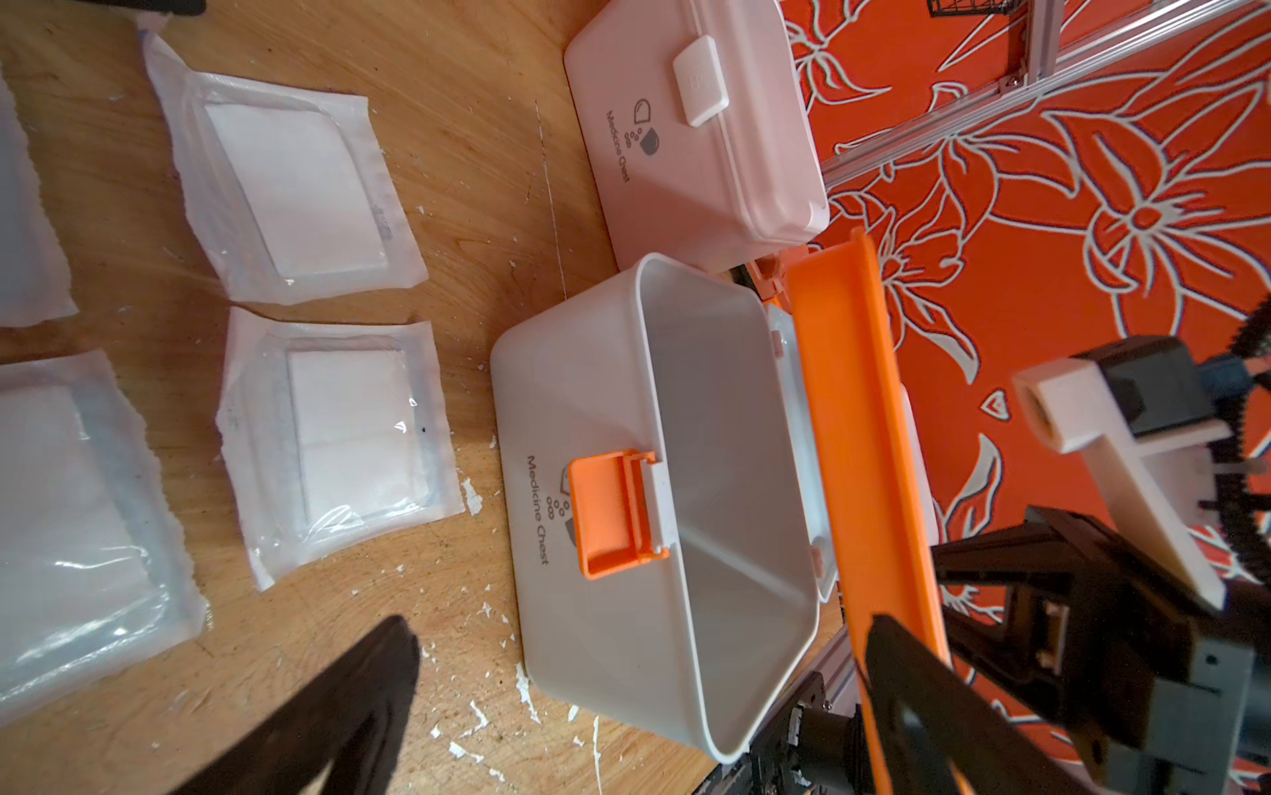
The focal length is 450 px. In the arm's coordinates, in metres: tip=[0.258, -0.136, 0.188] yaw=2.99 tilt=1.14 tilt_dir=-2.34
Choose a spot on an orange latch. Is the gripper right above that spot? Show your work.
Orange latch: pixel (606, 478)
Where the gripper would land: (335, 601)
Offset right in the image: about 0.055 m
Offset up in the image: about 0.046 m
Image right, in the arm's axes = (cos(yaw), sin(yaw)) = (cos(2.99), sin(2.99)) = (-0.989, 0.151)
Image up, in the arm's axes = (-sin(yaw), cos(yaw)) = (-0.151, -0.989)
Move = offset right * image right + offset up * image up = 0.055 * (-0.989, 0.151) + 0.046 * (-0.151, -0.989) = (-0.061, -0.037) m
Goal = tip + move = (0.258, -0.136) + (-0.061, -0.037) = (0.197, -0.173) m
Distance to move = sqrt((-0.061)^2 + (-0.037)^2) = 0.071 m
Lined up (within 0.02 m)? 0.071 >= 0.02, so no
